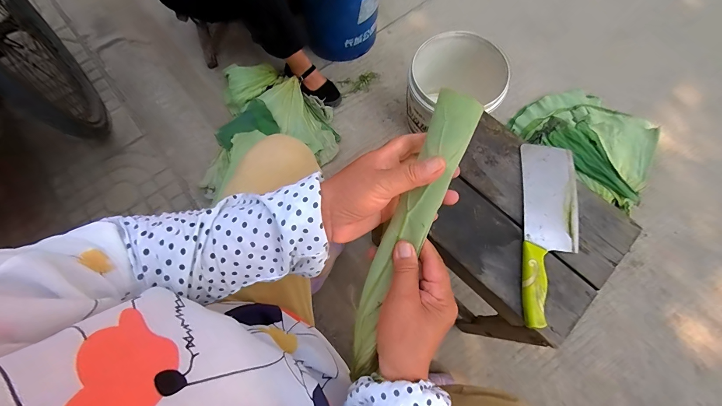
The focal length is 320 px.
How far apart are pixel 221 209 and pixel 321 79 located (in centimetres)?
89.8

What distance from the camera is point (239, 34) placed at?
1.163 metres

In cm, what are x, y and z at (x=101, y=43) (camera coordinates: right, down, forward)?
(-105.2, -64.6, 130.1)

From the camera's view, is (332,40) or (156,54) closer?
(332,40)

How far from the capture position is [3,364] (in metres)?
0.158

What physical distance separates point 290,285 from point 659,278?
44.96 inches

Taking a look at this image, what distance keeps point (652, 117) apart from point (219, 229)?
4.937 feet

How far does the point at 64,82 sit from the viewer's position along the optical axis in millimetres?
1137

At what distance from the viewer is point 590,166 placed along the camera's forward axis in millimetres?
925

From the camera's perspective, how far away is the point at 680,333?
925 millimetres

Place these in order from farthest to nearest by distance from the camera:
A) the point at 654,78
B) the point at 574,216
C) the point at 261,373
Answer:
the point at 654,78 → the point at 574,216 → the point at 261,373

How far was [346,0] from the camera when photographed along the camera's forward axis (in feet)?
3.186

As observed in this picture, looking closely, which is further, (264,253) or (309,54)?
(309,54)

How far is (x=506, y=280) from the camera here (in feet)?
1.586

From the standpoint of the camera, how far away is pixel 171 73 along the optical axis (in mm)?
1257

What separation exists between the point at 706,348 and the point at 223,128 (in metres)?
1.625

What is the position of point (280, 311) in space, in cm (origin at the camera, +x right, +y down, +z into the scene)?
(-11.3, 15.3, 45.1)

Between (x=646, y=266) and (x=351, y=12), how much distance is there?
47.93 inches

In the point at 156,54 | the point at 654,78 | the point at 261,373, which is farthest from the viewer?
the point at 156,54

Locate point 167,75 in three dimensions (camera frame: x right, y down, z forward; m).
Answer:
(-0.746, -0.492, 1.240)

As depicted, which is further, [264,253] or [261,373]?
[264,253]

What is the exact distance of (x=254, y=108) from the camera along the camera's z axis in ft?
3.435

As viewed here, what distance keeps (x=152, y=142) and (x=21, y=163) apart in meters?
0.378
